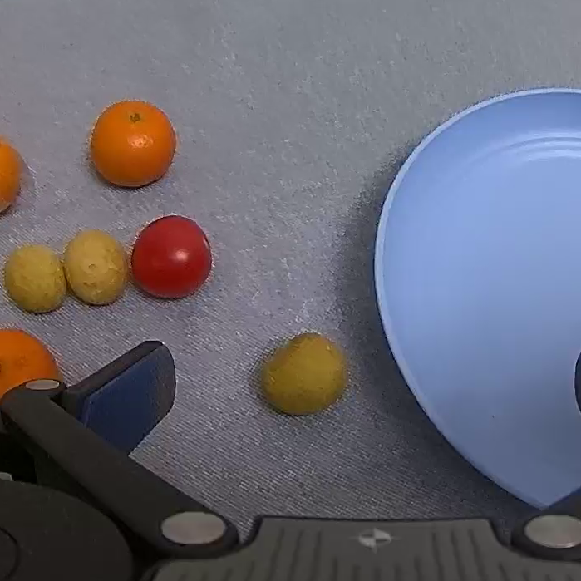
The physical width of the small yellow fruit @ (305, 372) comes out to 2.8 cm.
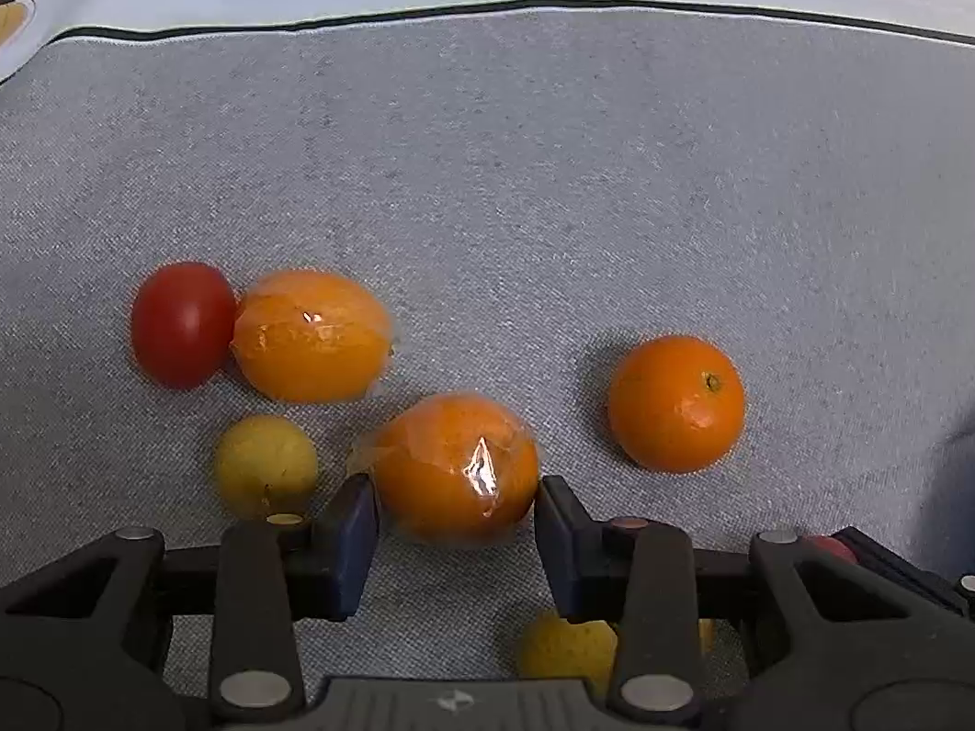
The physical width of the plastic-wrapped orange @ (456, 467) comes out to 3.5 cm.
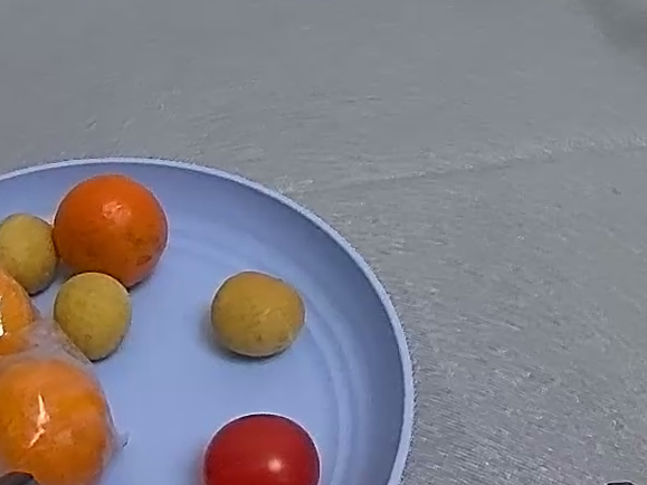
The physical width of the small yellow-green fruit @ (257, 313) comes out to 2.9 cm.
